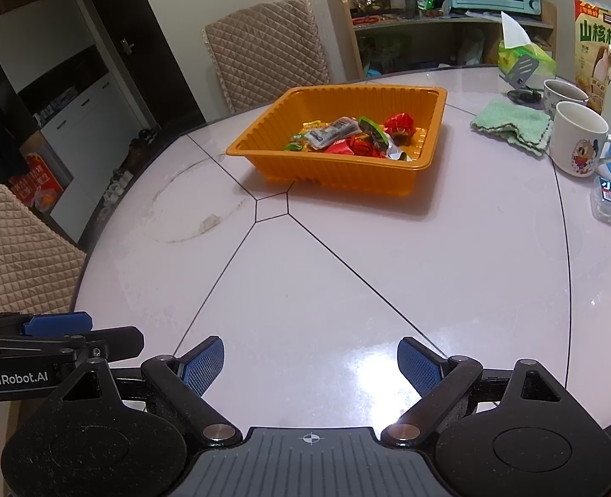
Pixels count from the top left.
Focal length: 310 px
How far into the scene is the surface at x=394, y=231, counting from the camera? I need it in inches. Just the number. 13.5
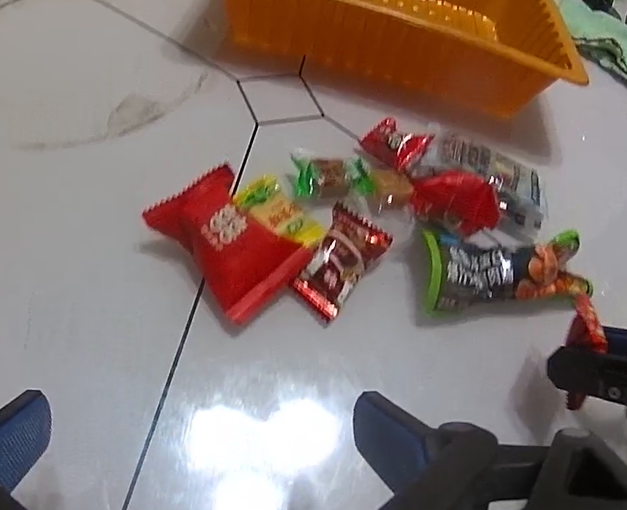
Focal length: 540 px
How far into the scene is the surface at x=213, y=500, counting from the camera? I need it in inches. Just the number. 7.8
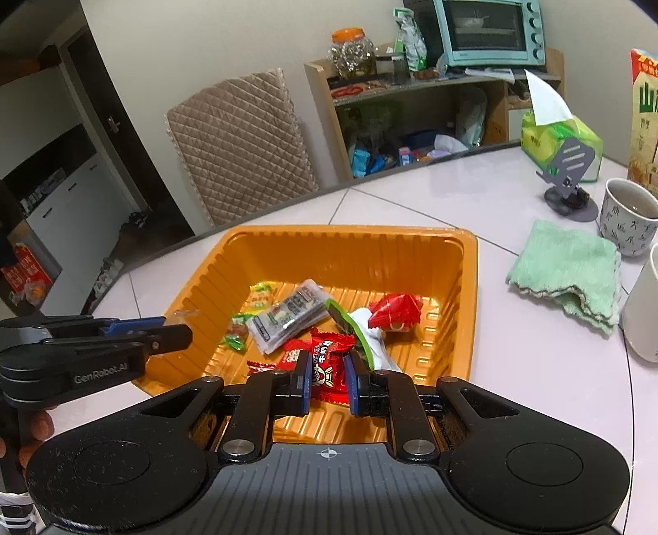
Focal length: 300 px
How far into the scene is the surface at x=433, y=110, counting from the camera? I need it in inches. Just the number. 43.7
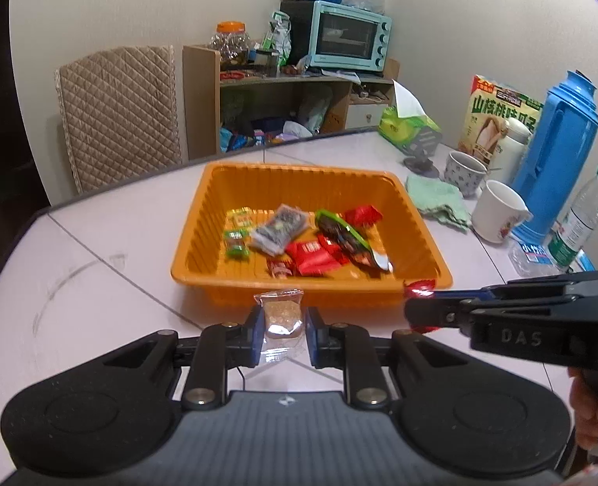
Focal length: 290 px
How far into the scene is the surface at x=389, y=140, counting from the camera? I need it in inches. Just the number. 27.2
